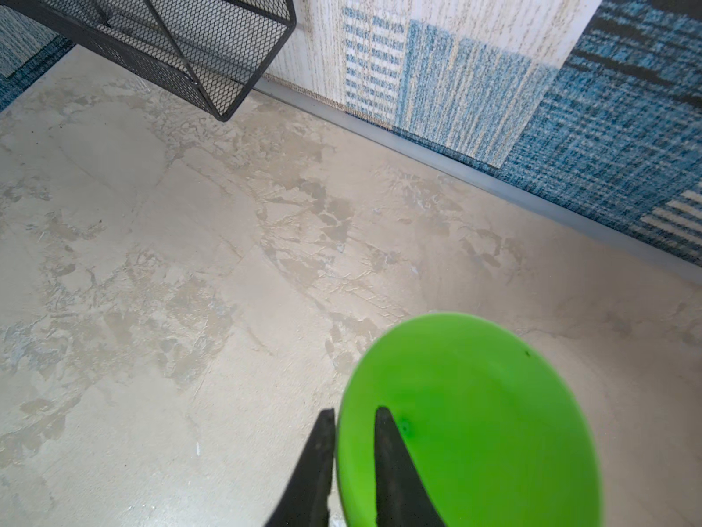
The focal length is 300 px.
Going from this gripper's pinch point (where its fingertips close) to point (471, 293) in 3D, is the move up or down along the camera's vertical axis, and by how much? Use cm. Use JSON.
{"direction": "up", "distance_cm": 2.3}

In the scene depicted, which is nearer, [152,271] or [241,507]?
[241,507]

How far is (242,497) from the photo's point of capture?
23.7 centimetres

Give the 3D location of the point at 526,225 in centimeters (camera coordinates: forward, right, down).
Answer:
(29.9, 17.9, -3.6)

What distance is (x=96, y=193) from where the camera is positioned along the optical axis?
0.34 metres

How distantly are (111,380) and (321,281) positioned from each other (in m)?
0.20

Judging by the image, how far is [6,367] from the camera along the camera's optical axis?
0.915 ft

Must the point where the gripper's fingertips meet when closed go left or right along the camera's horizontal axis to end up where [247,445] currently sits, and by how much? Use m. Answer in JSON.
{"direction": "left", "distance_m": 0.088}

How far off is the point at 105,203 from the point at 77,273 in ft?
0.25

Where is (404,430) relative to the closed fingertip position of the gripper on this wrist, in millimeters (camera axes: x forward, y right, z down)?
(22, 19, 12)

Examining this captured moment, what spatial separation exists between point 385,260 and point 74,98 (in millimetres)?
449

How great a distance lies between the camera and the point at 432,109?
315mm

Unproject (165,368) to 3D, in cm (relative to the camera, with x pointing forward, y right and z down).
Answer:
(27.1, -16.8, 8.8)

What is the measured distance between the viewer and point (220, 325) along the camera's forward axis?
0.28 metres

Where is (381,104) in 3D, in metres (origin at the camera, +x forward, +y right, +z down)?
(0.343, 0.035, -0.173)

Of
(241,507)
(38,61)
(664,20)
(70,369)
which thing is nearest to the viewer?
(664,20)

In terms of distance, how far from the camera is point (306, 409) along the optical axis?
254 millimetres

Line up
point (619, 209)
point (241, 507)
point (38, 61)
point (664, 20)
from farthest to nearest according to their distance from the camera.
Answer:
point (38, 61)
point (619, 209)
point (241, 507)
point (664, 20)

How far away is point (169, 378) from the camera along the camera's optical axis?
0.880ft

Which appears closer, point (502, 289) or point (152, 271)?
point (502, 289)

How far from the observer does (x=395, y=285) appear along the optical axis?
0.28 m

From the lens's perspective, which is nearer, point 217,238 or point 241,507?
point 241,507

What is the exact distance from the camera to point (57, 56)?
0.46m

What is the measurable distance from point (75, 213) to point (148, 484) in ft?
0.90

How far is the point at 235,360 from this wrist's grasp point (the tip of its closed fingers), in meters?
0.21

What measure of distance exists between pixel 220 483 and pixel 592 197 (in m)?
0.43

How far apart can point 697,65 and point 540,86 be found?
90mm
